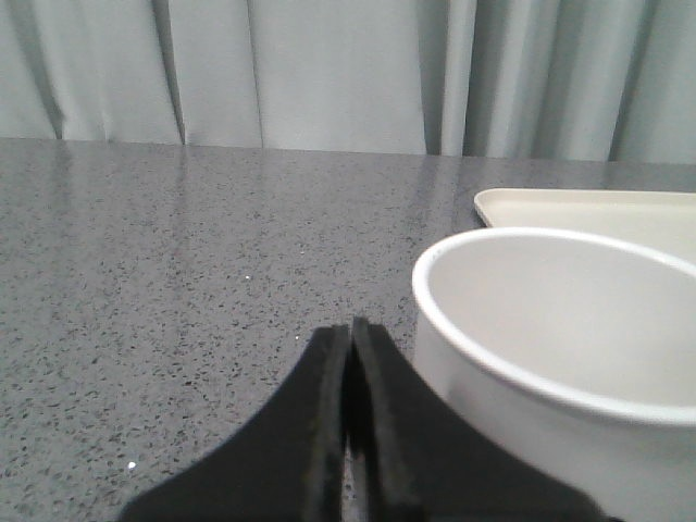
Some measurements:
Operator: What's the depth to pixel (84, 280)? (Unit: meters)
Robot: 0.312 m.
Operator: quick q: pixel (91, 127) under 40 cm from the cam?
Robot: No.
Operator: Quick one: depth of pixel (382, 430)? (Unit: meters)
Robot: 0.072 m.
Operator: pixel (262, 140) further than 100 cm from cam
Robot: No.
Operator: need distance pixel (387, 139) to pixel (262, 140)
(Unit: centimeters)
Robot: 13.8 cm.
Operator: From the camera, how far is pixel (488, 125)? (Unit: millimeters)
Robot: 611 mm.
